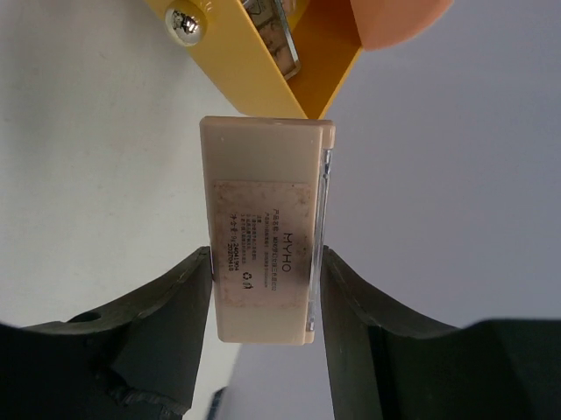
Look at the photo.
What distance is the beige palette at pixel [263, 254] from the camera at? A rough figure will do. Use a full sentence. In camera coordinates, the beige palette at pixel [263, 254] has a depth of 5 inches.
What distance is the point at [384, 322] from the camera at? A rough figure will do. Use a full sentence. In camera coordinates, the point at [384, 322] has a depth of 3 inches.
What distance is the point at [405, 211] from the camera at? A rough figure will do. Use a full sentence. In camera coordinates, the point at [405, 211] has a depth of 19 inches.
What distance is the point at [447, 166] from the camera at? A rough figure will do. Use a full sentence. In camera coordinates, the point at [447, 166] has a depth of 18 inches.
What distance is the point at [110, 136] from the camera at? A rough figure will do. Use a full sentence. In camera coordinates, the point at [110, 136] has a depth of 12 inches.
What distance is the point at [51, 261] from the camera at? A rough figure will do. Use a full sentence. In camera coordinates, the point at [51, 261] has a depth of 12 inches.
